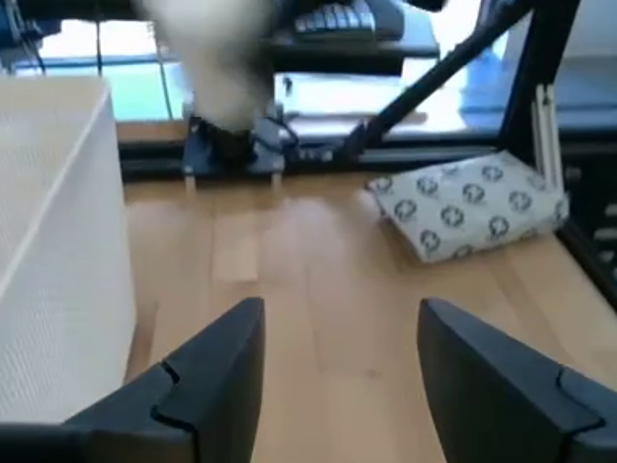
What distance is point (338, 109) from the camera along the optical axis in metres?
0.846

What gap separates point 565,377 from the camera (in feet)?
0.234

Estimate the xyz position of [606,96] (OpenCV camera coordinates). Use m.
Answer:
(1.626, -0.738, 2.959)

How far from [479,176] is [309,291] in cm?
24.7

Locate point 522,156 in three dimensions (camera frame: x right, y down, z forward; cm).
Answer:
(27.2, -9.6, 68.8)

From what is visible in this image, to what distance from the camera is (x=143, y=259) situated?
542 mm

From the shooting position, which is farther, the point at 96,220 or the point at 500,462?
the point at 96,220

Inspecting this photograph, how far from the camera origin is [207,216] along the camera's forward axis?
1.983 feet

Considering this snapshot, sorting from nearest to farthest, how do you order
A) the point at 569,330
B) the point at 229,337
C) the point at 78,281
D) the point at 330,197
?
the point at 229,337 → the point at 78,281 → the point at 569,330 → the point at 330,197

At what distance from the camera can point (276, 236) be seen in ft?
1.908

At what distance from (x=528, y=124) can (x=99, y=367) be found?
57.2 centimetres

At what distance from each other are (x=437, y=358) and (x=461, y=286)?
1.492 ft

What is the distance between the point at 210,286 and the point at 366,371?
173mm

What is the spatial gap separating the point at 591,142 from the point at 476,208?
0.945 feet

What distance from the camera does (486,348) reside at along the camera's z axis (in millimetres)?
81

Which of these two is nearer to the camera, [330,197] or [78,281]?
[78,281]

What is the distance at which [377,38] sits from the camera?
897 millimetres

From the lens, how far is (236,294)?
50.7 centimetres

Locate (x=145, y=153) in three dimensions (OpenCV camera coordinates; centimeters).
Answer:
(-21.7, -10.3, 68.7)

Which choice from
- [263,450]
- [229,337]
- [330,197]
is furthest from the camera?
[330,197]

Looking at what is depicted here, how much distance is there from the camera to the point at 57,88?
1.179 ft

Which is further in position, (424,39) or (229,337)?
(424,39)

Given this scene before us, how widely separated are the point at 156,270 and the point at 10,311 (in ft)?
1.108
